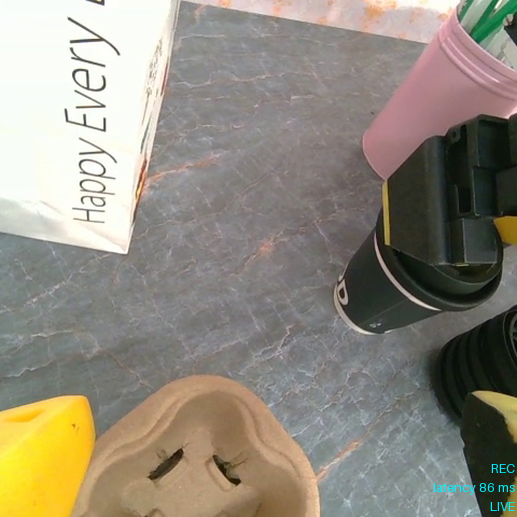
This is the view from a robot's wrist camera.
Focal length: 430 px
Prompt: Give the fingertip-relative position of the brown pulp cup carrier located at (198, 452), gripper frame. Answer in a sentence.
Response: Relative to the jaws and in their own frame, the brown pulp cup carrier located at (198, 452) is 4.2 cm to the left, 13.2 cm down and 9.9 cm forward.

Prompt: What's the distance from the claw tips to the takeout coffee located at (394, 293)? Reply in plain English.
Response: Distance from the fingertips to the takeout coffee located at (394, 293): 19.9 cm.

